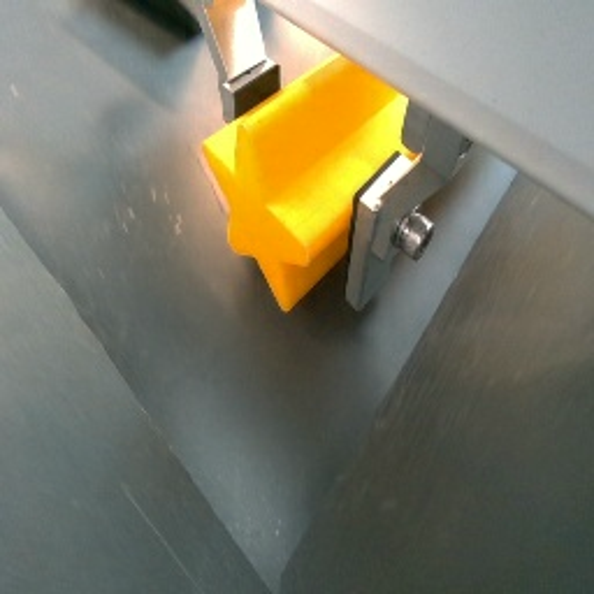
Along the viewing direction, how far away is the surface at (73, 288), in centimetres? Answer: Looks like 15.3cm.
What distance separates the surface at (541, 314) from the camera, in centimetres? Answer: Roughly 9.9cm from the viewpoint.
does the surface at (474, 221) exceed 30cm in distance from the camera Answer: no
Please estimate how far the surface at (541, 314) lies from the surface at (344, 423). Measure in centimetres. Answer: The distance is about 6.4cm.
